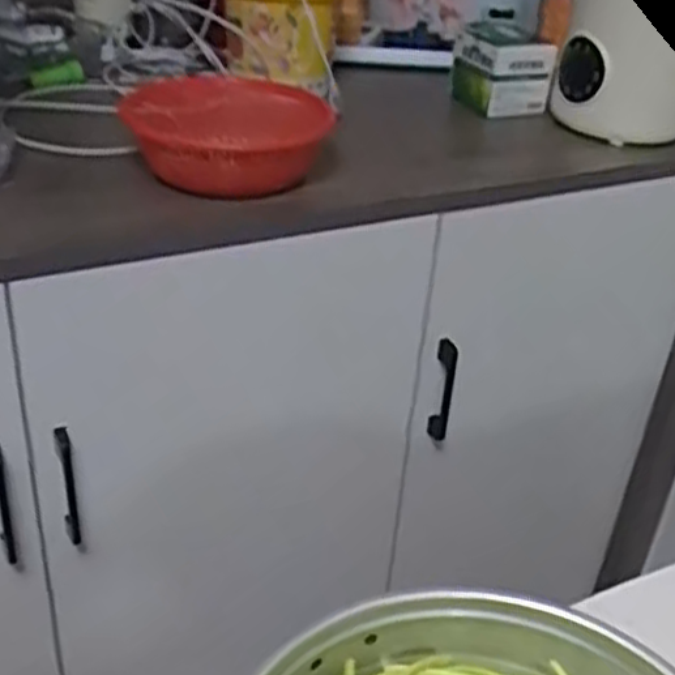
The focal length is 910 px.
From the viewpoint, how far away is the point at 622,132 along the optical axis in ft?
3.112

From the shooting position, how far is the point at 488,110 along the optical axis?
1.000m

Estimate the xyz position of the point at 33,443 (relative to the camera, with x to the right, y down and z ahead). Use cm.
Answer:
(-24.5, 8.5, 73.0)

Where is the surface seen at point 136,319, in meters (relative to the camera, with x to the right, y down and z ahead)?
(-0.157, -0.014, 0.710)

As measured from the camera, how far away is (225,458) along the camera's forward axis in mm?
836

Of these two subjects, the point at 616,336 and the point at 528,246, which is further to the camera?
the point at 616,336

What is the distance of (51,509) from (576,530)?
71.0 cm

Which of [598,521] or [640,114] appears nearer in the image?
[640,114]

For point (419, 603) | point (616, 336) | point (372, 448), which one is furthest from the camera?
point (616, 336)

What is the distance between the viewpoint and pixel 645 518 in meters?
1.240

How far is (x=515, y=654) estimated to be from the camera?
1.724ft

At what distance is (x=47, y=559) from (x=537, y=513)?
0.612 meters

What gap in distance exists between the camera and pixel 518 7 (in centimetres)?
115.6

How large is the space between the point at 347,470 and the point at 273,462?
97mm

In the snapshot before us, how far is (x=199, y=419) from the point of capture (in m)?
0.793

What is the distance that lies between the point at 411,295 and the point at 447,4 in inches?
19.08

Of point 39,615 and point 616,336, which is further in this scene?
point 616,336

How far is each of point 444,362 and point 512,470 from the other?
0.780ft

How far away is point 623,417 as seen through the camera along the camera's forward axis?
3.719 ft

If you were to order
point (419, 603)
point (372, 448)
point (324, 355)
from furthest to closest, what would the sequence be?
1. point (372, 448)
2. point (324, 355)
3. point (419, 603)

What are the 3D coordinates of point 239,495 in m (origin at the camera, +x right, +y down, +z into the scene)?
(-0.095, 0.154, 0.879)

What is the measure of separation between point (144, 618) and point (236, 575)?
10.3 centimetres

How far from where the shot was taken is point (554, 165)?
3.227 feet
